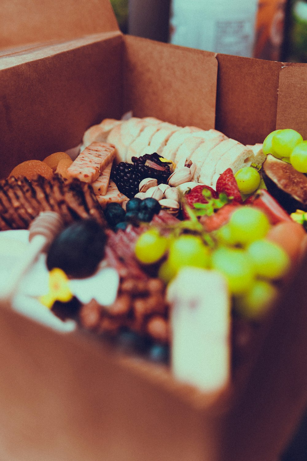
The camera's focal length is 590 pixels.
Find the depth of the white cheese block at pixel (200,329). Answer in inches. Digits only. 11.9
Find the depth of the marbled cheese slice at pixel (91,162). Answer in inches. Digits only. 22.6
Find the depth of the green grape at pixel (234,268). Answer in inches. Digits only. 13.1
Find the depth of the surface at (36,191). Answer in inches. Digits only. 19.0
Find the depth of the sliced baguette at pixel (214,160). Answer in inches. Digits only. 22.7
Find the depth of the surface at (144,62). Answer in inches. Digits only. 26.5
